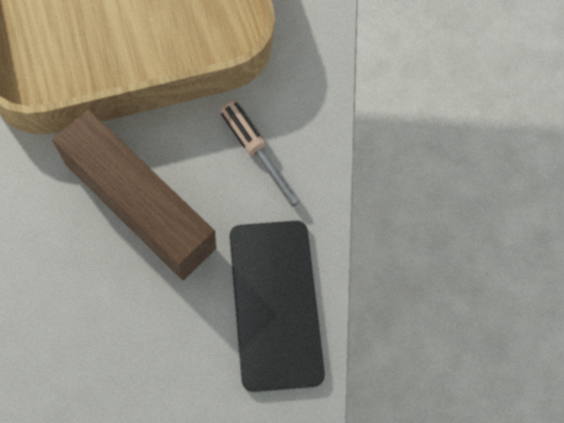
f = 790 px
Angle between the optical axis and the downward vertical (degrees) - 18°
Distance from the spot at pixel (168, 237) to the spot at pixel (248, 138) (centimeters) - 13.4 cm
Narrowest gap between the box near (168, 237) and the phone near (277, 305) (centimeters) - 1.3 cm
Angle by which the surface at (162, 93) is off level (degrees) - 90°
